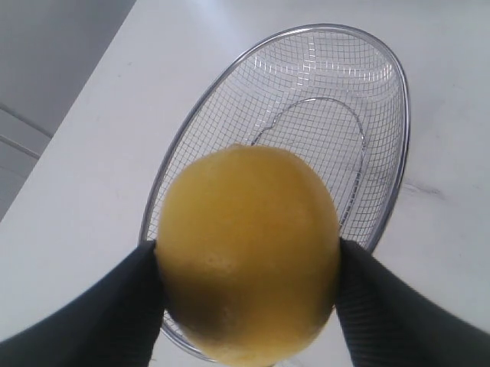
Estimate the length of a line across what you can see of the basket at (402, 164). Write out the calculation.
Real size ≈ 21.6 cm
Edges: (178, 129), (408, 140)
Size in pixels = √((408 − 178)² + (140 − 129)²) = 230 px
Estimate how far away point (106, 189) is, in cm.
50.3
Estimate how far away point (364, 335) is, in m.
0.093
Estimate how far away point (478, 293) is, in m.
0.275
